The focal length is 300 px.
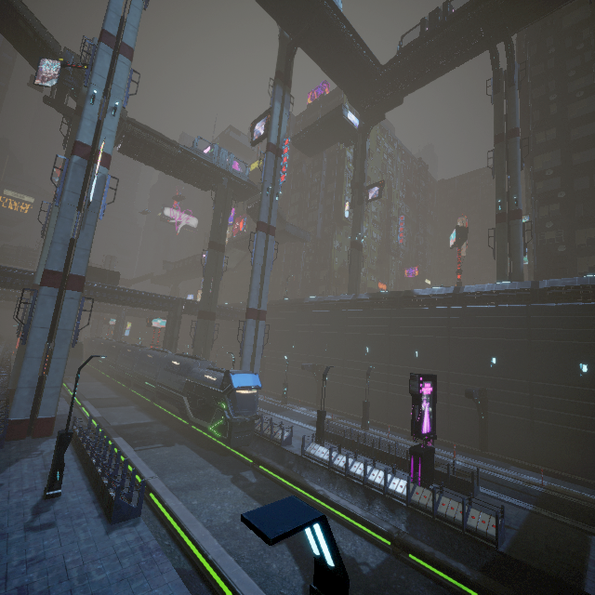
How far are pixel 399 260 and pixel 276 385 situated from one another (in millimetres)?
46902

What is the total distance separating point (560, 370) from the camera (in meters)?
21.9

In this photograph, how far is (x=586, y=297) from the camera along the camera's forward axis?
72.1ft

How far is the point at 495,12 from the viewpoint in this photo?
96.7ft

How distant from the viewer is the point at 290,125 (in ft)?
234

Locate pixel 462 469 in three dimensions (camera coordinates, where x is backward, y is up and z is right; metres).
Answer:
(-19.56, -11.28, 10.85)

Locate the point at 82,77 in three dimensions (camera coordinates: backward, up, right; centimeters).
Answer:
(-3089, 2283, -2235)

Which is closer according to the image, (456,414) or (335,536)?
(335,536)

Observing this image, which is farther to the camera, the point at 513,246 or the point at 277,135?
the point at 277,135

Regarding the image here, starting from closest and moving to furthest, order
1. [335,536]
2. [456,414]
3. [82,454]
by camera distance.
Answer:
1. [335,536]
2. [82,454]
3. [456,414]

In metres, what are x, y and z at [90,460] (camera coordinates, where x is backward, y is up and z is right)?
(-14.16, -7.76, -9.84)

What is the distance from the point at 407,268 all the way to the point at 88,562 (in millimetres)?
77705

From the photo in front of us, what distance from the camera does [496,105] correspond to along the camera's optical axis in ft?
107

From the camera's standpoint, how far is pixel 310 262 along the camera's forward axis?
57406mm

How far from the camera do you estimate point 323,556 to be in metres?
2.50

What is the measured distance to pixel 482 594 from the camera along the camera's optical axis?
10.1 metres

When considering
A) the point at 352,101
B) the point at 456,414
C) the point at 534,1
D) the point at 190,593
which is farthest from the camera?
the point at 352,101

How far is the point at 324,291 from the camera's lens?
55594 mm

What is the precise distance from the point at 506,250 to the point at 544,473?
19.4 metres

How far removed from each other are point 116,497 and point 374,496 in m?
11.6

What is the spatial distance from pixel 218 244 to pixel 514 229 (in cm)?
3333

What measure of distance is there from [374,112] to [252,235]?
28.4m

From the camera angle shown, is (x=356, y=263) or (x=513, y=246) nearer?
(x=513, y=246)
